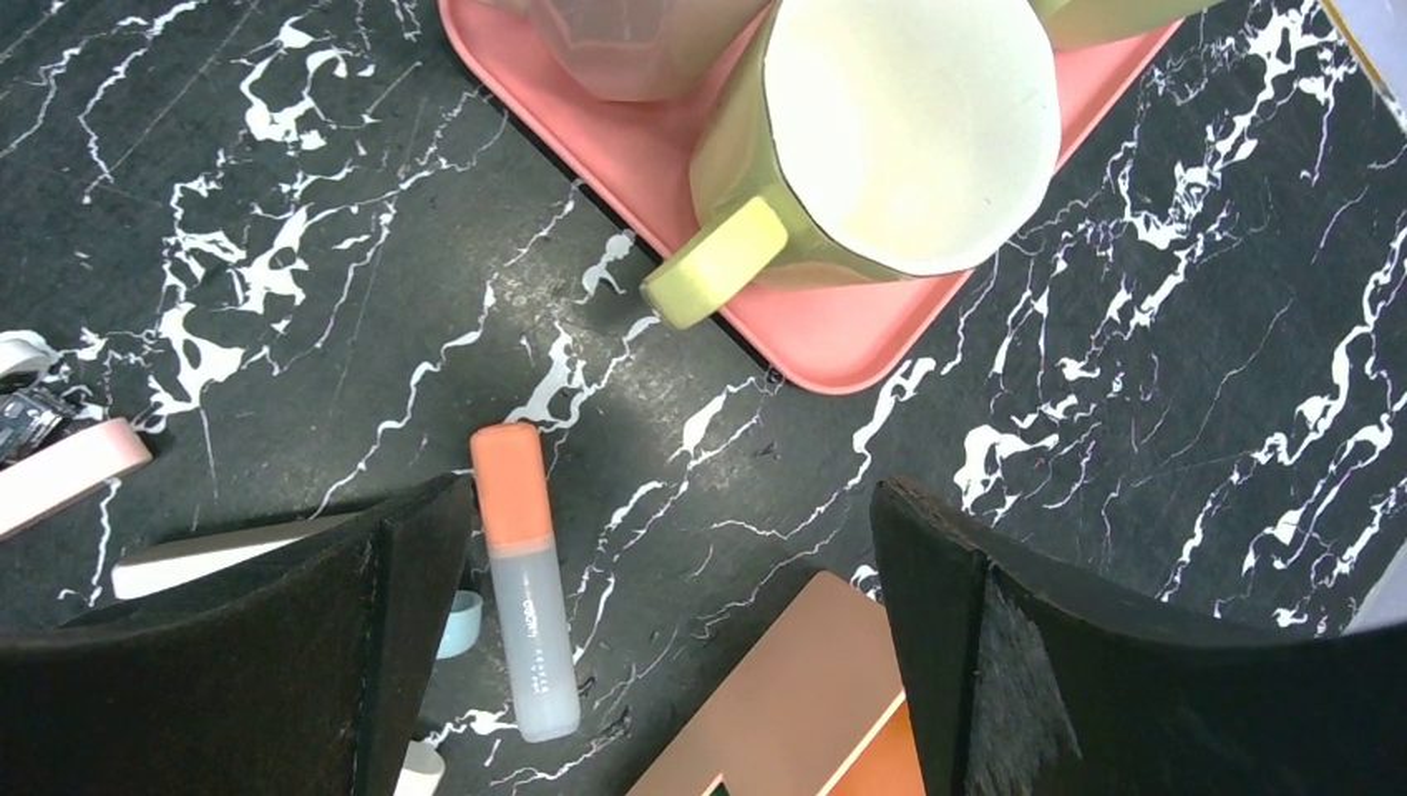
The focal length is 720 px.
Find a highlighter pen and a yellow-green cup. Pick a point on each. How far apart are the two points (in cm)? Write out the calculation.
Highlighter pen: at (505, 446), depth ≈ 25.0 cm
Yellow-green cup: at (871, 166), depth ≈ 17.6 cm
Offset in the image plane ≈ 13.2 cm
Depth offset = 25.0 − 17.6 = 7.4 cm
Distance = √(offset in the image plane² + depth offset²) = √(13.2² + 7.4²) = 15.1 cm
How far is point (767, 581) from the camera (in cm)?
29.7
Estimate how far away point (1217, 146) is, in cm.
34.2
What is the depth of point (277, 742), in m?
0.082
